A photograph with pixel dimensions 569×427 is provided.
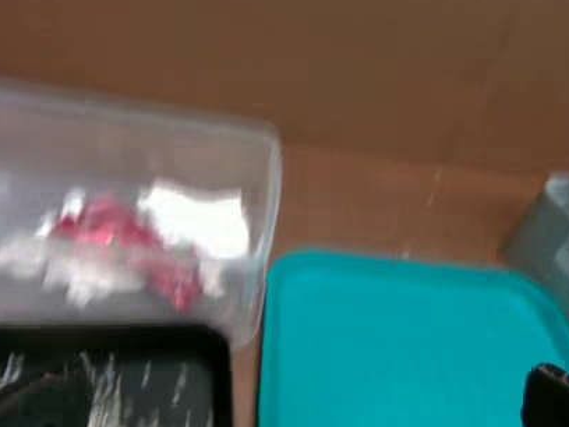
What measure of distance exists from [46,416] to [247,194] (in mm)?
400

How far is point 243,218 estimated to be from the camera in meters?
0.455

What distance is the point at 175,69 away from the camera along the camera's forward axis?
578mm

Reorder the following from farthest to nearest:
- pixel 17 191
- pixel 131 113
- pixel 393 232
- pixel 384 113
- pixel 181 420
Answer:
pixel 384 113, pixel 393 232, pixel 17 191, pixel 131 113, pixel 181 420

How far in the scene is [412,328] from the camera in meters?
0.419

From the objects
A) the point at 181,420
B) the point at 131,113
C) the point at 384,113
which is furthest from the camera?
the point at 384,113

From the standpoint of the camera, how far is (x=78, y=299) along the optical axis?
0.371 m

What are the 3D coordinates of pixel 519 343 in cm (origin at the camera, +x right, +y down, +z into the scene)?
(22.8, 12.7, 42.4)

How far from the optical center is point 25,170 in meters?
0.480

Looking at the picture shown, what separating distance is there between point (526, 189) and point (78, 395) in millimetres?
716

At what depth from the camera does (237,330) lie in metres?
0.380

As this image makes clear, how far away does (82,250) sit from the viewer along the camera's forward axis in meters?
0.340

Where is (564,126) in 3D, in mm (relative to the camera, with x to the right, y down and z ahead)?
(418, -130, 653)

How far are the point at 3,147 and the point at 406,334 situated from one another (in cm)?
43.3

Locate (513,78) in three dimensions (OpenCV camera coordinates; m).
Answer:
(0.314, -0.184, 0.603)

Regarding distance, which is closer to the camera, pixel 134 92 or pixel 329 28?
pixel 329 28

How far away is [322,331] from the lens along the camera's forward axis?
40.2cm

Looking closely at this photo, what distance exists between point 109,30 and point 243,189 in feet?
0.848

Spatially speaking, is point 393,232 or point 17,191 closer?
point 17,191

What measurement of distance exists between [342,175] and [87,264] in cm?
35.7

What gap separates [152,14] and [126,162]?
0.191 meters

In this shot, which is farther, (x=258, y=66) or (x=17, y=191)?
(x=258, y=66)

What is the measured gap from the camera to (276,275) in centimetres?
43.1
